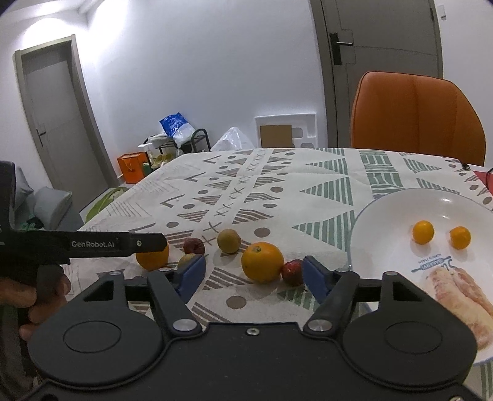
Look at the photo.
The small red fruit at (x=293, y=271) is how far from the camera (inches)?
7.5 inches.

Hey, how wide's the green-brown fruit at (x=229, y=241) (inches)?
1.0 inches.

Can you tell me whether the white plate at (x=369, y=216) or the green-brown fruit at (x=229, y=241) is closer to the camera?
The white plate.

